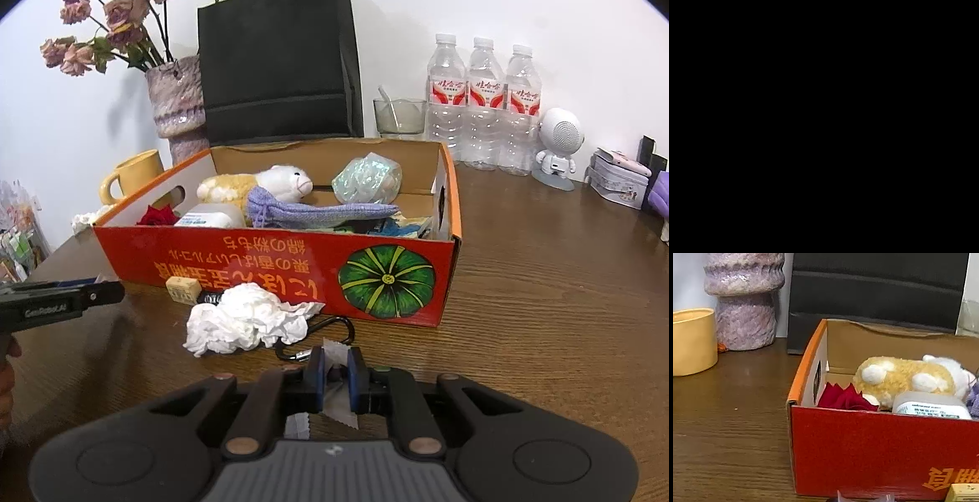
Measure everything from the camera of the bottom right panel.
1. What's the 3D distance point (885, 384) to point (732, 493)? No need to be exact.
17 cm
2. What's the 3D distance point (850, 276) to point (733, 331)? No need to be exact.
20 cm
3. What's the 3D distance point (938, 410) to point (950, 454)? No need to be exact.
6 cm
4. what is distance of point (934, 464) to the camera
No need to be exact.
18 cm
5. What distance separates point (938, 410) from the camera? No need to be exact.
23 cm
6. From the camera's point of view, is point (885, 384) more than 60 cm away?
no
